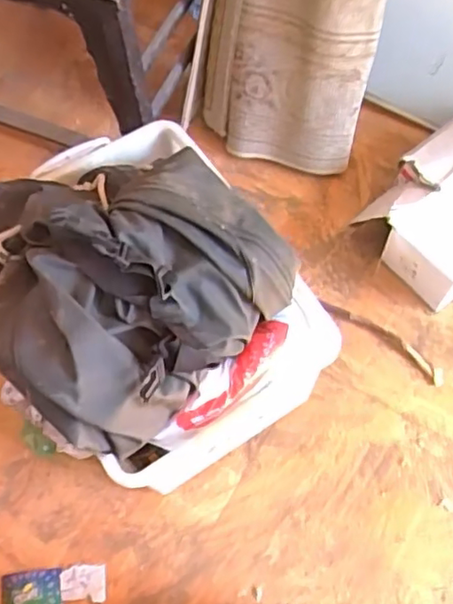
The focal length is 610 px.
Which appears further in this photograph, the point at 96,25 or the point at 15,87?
the point at 15,87

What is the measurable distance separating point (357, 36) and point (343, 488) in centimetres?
82.8

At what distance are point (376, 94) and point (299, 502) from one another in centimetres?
91.3

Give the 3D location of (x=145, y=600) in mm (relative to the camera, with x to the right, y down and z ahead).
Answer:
(-131, 489, 1015)

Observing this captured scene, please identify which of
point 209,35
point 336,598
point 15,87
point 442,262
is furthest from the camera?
point 15,87

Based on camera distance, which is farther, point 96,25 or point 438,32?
point 438,32

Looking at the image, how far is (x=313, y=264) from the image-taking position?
1.295 meters

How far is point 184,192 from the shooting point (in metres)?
0.806

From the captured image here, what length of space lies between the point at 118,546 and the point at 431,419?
23.47 inches

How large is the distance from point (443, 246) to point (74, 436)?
0.773 m

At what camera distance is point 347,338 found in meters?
1.179

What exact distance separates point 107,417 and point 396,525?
60.7 cm

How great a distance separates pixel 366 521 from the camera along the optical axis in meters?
1.053

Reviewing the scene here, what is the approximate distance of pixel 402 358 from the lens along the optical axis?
1.161 meters

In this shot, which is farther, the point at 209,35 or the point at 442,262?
the point at 209,35

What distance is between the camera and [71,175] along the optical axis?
1026mm

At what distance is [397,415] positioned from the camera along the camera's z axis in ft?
3.618

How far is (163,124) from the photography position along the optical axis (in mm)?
1064

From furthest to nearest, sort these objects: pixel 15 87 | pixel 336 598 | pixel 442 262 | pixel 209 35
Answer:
1. pixel 15 87
2. pixel 209 35
3. pixel 442 262
4. pixel 336 598

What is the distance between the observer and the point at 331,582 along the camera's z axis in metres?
1.022

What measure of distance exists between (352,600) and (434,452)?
0.290m

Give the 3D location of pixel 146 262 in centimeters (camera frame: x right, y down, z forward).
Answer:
(-9.1, -4.6, 71.0)

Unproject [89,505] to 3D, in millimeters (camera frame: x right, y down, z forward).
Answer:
(-238, 355, 1082)
